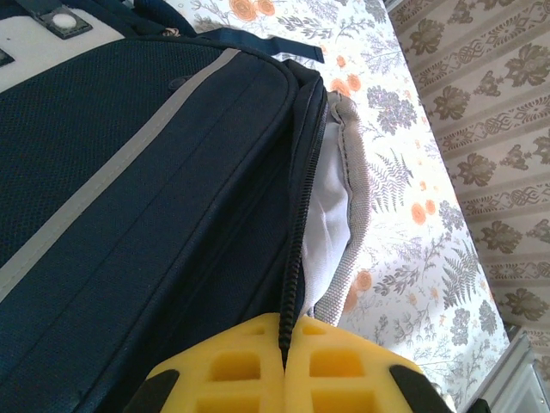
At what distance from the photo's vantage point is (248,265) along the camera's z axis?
4.61 inches

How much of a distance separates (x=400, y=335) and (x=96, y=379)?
18.25 inches

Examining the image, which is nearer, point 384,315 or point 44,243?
point 44,243

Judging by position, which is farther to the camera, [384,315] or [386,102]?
[386,102]

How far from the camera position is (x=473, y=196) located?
67.1 cm

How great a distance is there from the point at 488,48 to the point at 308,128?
636 millimetres

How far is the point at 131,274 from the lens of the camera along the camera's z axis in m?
0.110

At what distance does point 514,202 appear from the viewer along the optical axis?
2.023 ft

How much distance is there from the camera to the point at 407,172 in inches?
22.21

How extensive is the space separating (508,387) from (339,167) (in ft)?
2.279

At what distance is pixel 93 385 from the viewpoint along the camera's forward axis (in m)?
0.095

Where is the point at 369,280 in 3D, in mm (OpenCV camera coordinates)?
(127, 101, 465)

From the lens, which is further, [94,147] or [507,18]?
[507,18]

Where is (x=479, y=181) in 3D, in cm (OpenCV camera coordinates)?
(39.7, -5.1, 65.5)

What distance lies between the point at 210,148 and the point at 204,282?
54 mm

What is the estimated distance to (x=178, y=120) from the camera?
14.7 cm

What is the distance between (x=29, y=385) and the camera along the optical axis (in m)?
0.095

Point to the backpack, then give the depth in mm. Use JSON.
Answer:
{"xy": [130, 216], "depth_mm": 122}
